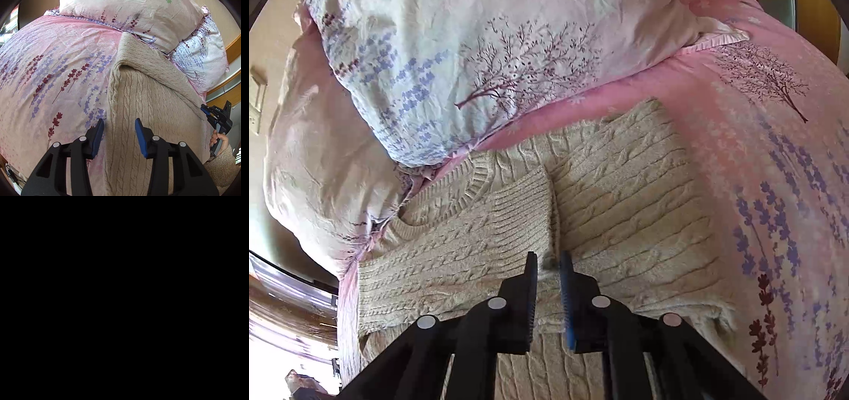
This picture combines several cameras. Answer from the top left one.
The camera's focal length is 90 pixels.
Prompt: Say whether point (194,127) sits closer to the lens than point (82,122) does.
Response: no

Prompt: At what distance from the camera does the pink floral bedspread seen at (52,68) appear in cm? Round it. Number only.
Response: 13

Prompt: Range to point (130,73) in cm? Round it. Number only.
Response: 18

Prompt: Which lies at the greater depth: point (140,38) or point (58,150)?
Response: point (140,38)

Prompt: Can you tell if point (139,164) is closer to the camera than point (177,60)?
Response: yes

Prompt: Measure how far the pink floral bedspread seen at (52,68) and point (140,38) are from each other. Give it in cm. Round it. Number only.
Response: 33

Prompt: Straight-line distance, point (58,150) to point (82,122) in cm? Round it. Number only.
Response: 6

